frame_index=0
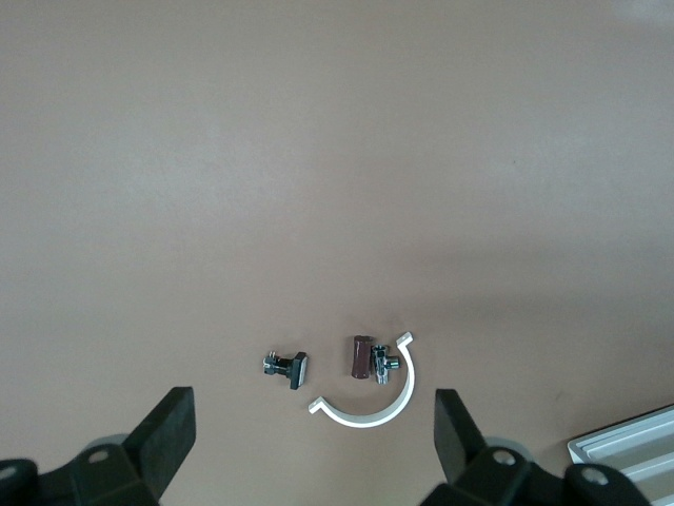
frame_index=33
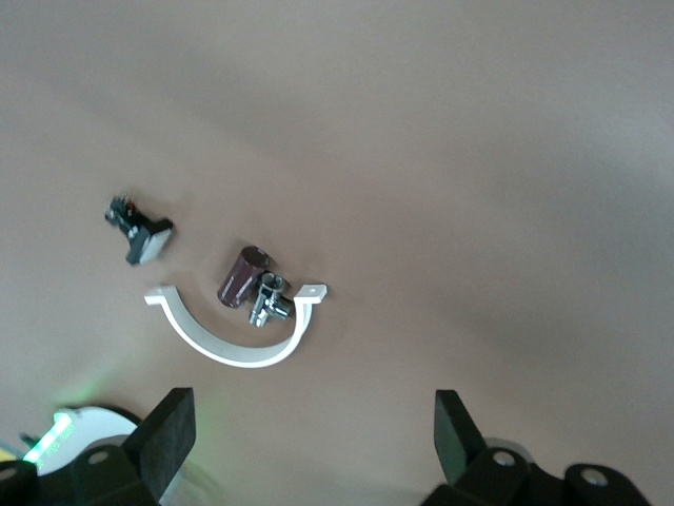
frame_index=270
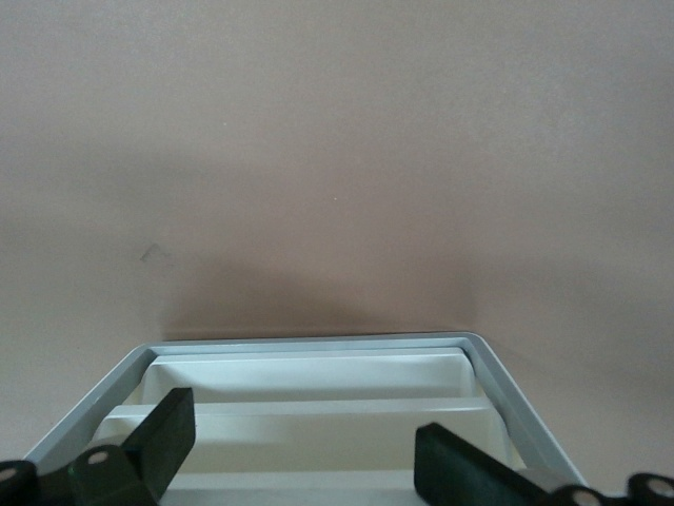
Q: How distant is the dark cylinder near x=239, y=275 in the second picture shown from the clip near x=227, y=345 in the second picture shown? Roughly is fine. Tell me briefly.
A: About 11 centimetres.
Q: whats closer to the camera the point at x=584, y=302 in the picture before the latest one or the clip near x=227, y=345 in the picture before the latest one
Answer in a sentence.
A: It looks like the point at x=584, y=302 in the picture before the latest one is nearer.
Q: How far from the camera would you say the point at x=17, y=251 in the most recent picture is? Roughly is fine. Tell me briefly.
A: About 33 centimetres from the camera.
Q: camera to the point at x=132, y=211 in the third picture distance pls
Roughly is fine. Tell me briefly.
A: About 32 centimetres.
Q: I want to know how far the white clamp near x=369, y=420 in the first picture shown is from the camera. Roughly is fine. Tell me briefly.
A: About 64 centimetres.
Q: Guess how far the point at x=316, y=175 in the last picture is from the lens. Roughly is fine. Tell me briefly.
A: Its depth is about 30 centimetres.
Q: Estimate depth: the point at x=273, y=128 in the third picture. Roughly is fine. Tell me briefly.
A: Around 30 centimetres.
